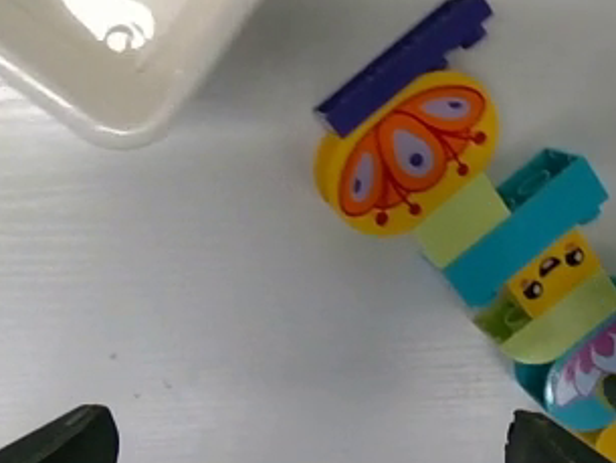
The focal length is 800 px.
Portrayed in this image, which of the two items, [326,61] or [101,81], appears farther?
[326,61]

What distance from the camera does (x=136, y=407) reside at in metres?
0.30

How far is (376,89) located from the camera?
26.3 cm

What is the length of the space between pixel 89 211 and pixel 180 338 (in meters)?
0.06

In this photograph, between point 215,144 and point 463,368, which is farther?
point 463,368

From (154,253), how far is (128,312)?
0.96 inches

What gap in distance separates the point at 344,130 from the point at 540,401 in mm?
137

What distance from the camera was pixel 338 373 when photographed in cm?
31.3

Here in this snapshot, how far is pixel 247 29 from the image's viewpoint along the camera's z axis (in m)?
0.28

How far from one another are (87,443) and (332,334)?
0.18 meters

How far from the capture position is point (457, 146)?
0.884 ft

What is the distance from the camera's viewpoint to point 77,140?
0.923 feet

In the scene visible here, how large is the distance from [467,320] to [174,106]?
16.9 centimetres

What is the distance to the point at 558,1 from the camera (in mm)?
297

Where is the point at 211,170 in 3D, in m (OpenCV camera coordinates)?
(-0.034, -0.021, 0.290)

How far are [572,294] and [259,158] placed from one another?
0.406 feet

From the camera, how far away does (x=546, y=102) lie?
0.30 meters

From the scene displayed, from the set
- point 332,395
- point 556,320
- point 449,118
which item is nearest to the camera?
point 449,118

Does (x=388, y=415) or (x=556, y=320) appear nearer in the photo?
(x=556, y=320)

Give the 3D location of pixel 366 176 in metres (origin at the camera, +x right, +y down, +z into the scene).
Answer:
(0.019, -0.017, 0.267)

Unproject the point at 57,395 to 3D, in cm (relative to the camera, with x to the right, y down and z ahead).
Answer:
(-9.5, 6.2, 29.8)

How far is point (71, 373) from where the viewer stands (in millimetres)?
297

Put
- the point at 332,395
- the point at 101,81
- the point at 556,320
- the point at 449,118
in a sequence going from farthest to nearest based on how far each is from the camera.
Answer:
the point at 332,395, the point at 556,320, the point at 449,118, the point at 101,81
